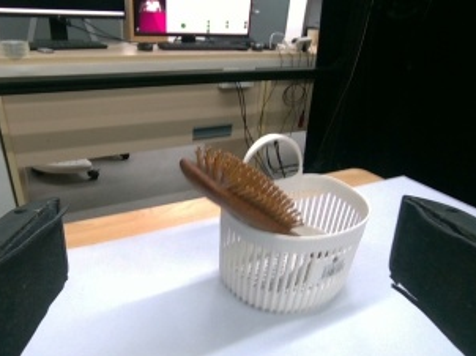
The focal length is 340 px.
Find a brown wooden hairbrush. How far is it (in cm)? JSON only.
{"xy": [234, 185], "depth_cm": 27.6}
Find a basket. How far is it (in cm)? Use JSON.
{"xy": [284, 271], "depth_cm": 31.7}
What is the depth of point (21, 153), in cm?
135.5
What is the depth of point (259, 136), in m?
1.783
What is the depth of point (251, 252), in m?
0.325
